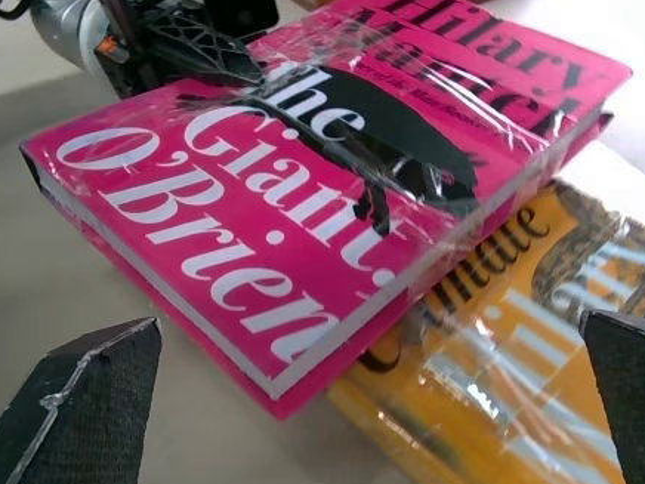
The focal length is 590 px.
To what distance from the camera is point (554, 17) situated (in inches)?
18.32

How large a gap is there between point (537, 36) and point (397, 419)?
201 mm

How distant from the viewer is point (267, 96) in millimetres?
248

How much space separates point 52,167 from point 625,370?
200 mm

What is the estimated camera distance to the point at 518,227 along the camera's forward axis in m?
0.259

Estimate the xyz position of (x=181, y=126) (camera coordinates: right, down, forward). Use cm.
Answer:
(-5.6, -4.6, 23.4)

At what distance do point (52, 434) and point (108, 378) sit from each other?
0.052ft

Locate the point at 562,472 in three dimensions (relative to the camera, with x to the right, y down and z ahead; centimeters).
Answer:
(7.6, 7.3, 18.0)

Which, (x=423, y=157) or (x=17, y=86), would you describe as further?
(x=17, y=86)

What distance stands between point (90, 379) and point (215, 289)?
10.4 centimetres

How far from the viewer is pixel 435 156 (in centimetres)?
22.2

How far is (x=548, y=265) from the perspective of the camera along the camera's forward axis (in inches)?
9.61

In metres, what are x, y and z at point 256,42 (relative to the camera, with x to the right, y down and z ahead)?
(-0.032, -0.097, 0.289)

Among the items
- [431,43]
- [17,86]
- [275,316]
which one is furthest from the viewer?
[17,86]

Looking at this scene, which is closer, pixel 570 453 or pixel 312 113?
pixel 570 453

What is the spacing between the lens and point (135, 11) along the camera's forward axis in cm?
27.2

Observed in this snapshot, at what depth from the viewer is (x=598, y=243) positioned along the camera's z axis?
25.5cm

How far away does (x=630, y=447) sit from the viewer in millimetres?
85

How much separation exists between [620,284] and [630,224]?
45 millimetres

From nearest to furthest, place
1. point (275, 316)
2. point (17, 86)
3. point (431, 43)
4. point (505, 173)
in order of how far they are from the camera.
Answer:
point (275, 316) < point (505, 173) < point (431, 43) < point (17, 86)

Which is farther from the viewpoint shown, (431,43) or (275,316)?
(431,43)

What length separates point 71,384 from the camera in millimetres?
69

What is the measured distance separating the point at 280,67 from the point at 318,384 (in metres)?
0.155
